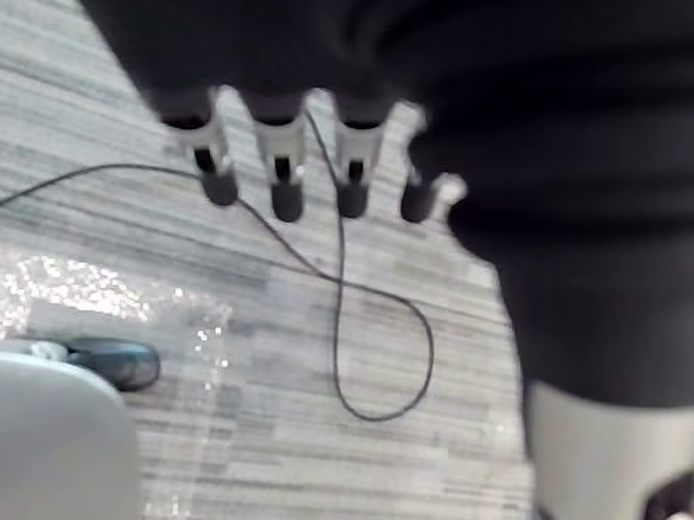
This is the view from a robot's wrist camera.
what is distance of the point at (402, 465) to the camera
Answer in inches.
It's roughly 27.7 inches from the lens.
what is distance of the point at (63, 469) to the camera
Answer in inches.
It's roughly 6.2 inches from the lens.
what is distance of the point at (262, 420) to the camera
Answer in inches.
It's roughly 24.8 inches from the lens.
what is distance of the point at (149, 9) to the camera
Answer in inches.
It's roughly 2.9 inches from the lens.
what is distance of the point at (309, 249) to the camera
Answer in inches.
It's roughly 26.9 inches from the lens.
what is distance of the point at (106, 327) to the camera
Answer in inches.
It's roughly 22.3 inches from the lens.
